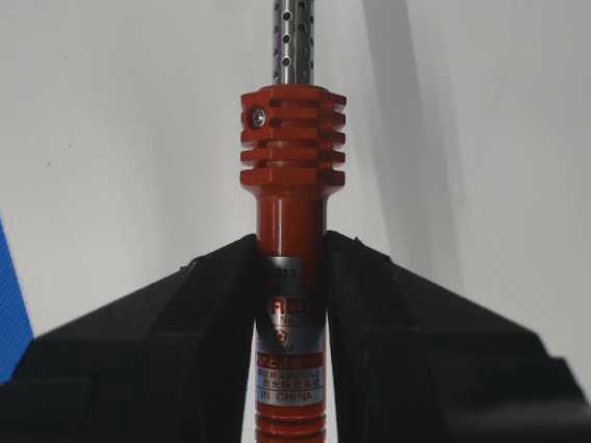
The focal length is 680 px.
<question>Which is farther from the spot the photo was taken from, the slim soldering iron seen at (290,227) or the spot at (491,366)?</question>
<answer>slim soldering iron seen at (290,227)</answer>
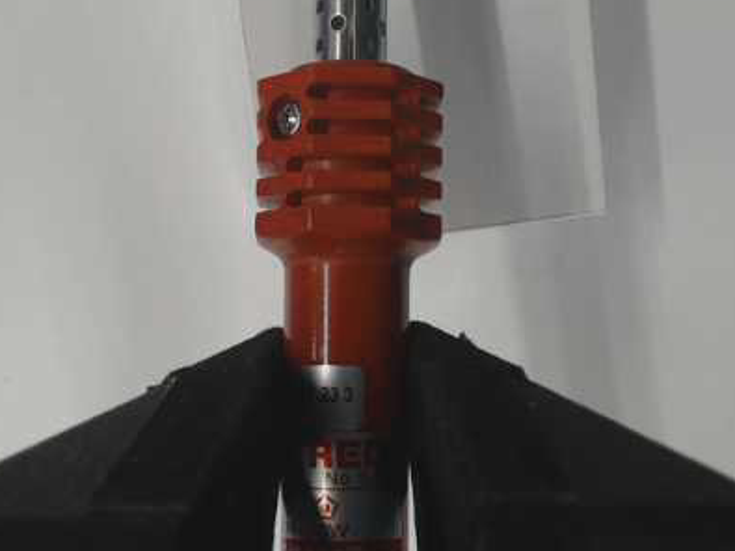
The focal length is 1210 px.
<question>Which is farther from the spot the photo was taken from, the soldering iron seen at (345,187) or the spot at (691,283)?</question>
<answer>spot at (691,283)</answer>
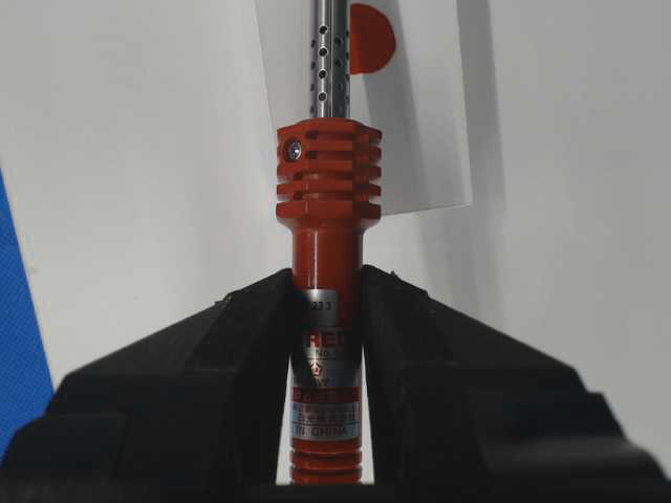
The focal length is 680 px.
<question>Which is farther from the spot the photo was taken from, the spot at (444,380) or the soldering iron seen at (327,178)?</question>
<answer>soldering iron seen at (327,178)</answer>
